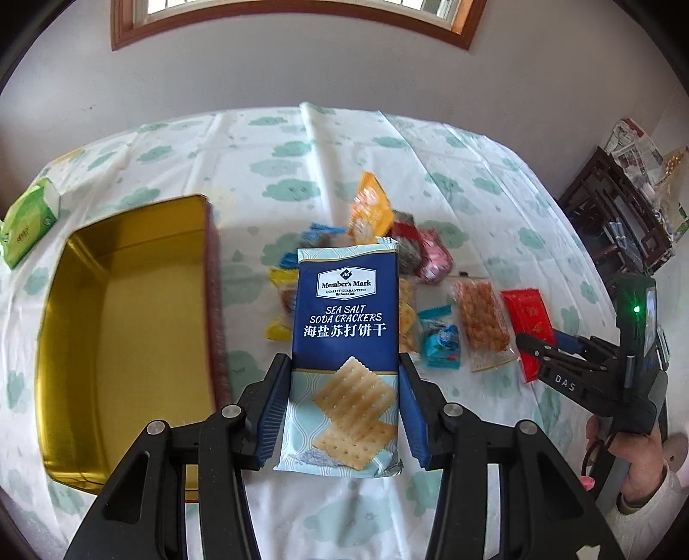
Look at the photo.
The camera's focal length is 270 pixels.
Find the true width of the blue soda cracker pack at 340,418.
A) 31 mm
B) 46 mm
B)
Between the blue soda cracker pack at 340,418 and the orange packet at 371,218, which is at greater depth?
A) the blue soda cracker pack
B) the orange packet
B)
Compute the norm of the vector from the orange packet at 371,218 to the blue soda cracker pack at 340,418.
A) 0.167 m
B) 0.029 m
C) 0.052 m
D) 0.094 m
A)
